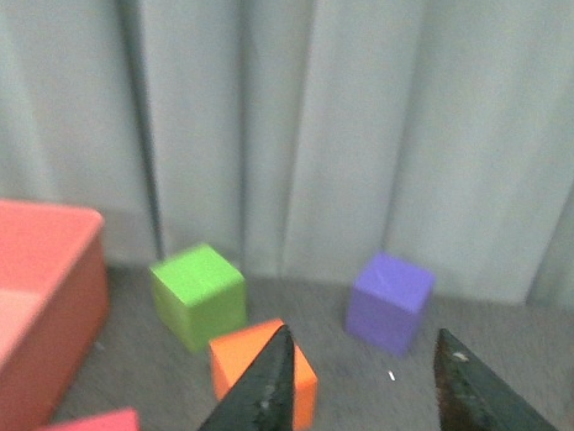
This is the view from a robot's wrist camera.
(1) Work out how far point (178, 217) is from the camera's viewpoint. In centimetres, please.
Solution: 51
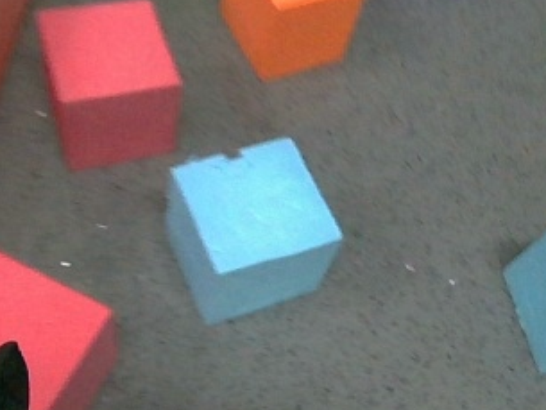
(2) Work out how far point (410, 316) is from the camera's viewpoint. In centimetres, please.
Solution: 37
